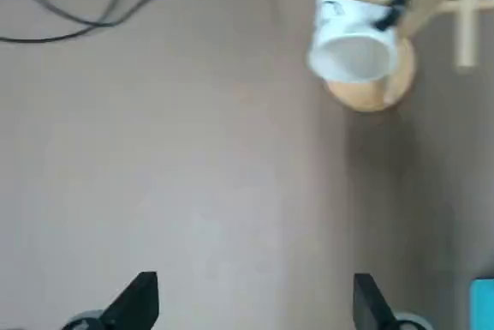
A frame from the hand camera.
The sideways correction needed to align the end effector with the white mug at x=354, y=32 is 8.4 centimetres to the right.
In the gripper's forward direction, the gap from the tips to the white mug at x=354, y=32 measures 19.8 centimetres.
